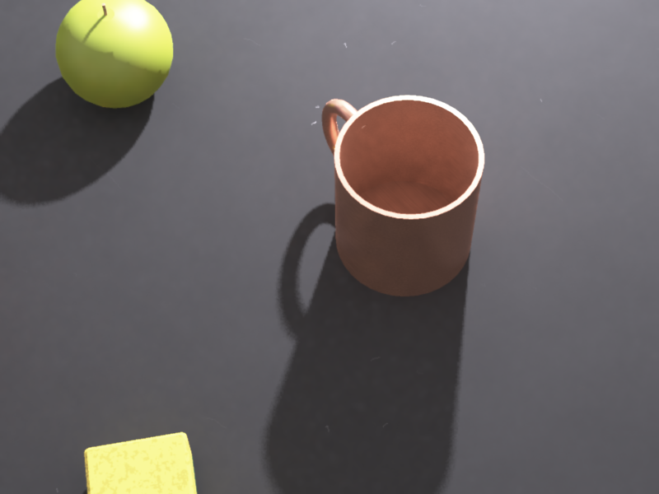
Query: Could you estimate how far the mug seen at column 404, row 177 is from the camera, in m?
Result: 0.877 meters
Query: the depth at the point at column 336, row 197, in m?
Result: 0.803 meters
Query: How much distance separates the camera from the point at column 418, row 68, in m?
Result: 0.935 meters
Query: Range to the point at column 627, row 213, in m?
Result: 0.870 meters
